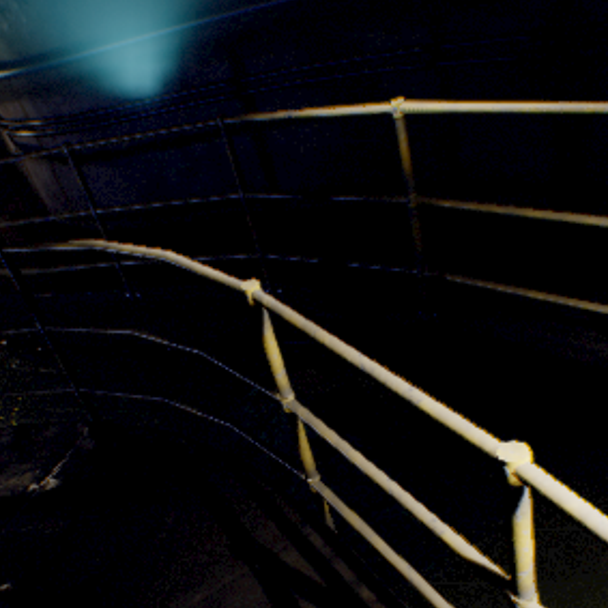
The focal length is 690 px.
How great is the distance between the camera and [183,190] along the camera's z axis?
274 inches

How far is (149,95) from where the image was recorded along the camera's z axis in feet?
21.5

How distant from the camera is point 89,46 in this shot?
6371mm

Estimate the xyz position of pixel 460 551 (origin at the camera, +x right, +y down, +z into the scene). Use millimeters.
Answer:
(453, 722, 1912)

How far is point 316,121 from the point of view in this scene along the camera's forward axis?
6.13m

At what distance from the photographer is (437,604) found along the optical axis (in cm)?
228

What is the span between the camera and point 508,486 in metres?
1.52

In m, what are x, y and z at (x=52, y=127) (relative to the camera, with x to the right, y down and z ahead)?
(-2.49, -1.63, 7.12)

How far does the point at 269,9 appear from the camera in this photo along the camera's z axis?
5.70 meters

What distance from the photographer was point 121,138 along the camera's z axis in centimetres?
523

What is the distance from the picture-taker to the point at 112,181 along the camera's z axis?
718 centimetres
